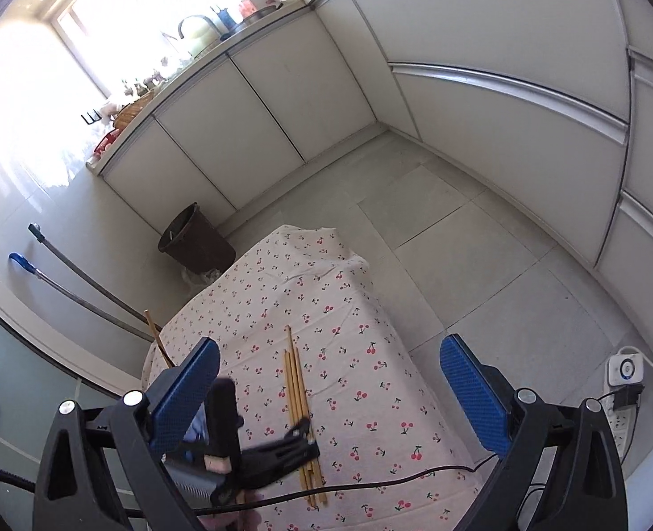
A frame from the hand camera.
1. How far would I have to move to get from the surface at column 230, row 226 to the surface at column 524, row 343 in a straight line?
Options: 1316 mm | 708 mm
1316 mm
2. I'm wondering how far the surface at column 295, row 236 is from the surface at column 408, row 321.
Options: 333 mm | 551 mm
333 mm
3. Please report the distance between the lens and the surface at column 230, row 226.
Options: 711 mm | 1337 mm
1337 mm
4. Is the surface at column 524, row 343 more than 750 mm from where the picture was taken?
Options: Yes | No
No
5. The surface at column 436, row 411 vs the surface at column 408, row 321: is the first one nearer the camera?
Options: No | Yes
Yes
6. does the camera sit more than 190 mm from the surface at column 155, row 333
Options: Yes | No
Yes
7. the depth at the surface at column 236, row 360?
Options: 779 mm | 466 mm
466 mm
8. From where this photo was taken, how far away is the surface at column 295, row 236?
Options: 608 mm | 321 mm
608 mm
